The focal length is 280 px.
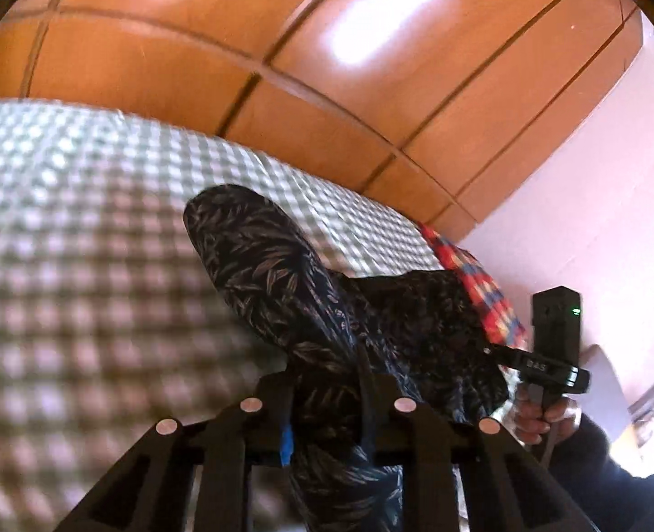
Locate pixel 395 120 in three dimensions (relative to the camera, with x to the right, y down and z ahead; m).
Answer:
(0.151, -0.323, 0.545)

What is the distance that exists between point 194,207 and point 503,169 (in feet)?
3.536

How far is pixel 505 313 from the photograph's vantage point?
0.688 metres

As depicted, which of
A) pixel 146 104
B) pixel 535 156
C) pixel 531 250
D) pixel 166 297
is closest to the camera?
pixel 166 297

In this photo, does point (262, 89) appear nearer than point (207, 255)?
No

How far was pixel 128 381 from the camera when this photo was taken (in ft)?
0.400

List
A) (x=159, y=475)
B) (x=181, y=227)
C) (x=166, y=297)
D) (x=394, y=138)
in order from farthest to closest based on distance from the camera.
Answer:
(x=394, y=138)
(x=181, y=227)
(x=166, y=297)
(x=159, y=475)

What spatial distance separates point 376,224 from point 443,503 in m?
0.549

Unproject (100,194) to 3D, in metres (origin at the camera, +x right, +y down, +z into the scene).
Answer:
(-0.203, -0.068, 0.185)

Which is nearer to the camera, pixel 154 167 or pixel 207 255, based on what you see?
pixel 207 255

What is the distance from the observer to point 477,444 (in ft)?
0.194

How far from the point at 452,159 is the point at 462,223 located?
43.9cm

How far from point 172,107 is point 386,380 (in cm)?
46.6

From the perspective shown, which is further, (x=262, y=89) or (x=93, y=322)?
(x=262, y=89)

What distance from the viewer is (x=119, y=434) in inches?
3.88

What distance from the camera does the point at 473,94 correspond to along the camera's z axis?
53.0 cm

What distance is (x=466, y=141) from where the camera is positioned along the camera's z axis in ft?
2.217

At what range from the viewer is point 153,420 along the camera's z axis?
0.118 metres

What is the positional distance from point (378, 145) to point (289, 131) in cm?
21.8

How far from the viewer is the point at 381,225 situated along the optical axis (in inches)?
22.98

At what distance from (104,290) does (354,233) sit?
0.380 metres

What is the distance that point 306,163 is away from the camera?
561mm

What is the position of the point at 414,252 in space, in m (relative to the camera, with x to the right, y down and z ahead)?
(0.199, -0.033, 0.614)
